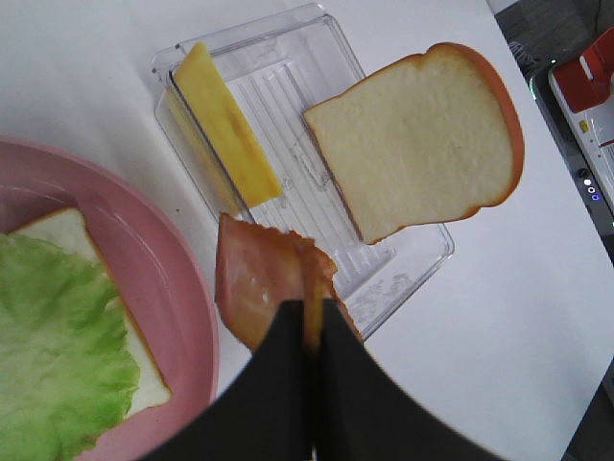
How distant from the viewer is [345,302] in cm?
33.8

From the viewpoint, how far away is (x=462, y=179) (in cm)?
27.6

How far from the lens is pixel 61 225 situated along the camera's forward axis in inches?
8.93

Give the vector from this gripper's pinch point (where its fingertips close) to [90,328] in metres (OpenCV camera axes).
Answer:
(-0.099, 0.023, 0.099)

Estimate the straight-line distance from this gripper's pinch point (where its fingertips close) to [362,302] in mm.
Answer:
219

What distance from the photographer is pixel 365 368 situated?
0.085 metres

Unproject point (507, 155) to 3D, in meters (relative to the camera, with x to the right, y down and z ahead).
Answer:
(0.108, -0.029, 0.253)

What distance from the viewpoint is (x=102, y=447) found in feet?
0.761

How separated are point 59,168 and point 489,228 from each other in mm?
368

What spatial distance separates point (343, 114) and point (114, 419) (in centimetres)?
22.1

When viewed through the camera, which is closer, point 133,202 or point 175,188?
point 133,202

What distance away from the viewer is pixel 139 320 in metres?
0.248

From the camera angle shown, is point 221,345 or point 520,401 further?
point 520,401

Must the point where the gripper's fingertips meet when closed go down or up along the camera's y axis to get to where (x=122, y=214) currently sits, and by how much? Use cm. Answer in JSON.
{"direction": "up", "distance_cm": 2.9}

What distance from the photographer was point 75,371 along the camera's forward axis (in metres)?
0.213

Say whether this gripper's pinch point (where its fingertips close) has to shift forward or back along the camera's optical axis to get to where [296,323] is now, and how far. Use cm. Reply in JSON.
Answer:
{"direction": "back", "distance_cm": 1.8}

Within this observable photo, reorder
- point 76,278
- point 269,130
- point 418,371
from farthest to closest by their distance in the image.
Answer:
point 418,371 > point 269,130 > point 76,278

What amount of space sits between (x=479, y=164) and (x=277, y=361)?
21.3 centimetres

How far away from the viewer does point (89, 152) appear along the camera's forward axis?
0.874ft

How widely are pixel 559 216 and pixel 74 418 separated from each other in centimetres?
49.5

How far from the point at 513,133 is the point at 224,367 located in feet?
0.680

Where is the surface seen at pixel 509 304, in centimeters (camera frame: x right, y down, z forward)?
(19.0, 8.8, 44.2)

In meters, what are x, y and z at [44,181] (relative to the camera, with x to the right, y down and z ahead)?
(-0.127, -0.013, 0.233)

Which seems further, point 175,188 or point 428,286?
point 428,286

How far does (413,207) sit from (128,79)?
7.65 inches

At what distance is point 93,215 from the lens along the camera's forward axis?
24.4 centimetres

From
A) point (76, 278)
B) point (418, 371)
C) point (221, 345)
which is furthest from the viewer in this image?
point (418, 371)
